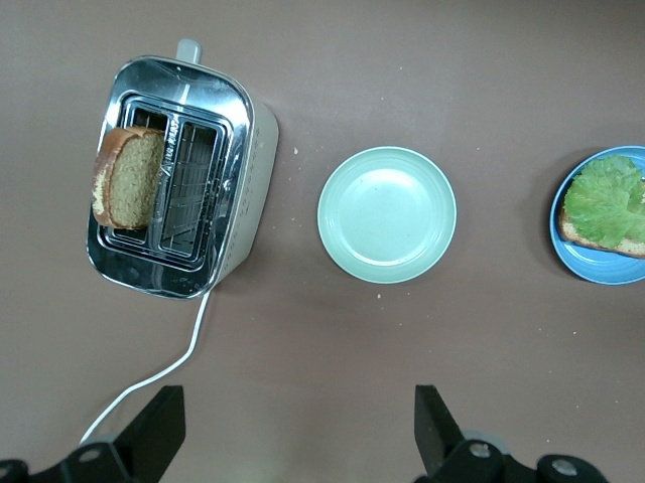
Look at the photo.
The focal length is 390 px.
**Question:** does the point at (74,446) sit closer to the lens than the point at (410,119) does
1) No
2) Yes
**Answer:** 1)

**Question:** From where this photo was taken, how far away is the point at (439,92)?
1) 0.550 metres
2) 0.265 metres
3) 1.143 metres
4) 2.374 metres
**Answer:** 1)

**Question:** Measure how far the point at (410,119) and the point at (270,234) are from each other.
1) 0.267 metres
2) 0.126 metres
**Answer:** 1)

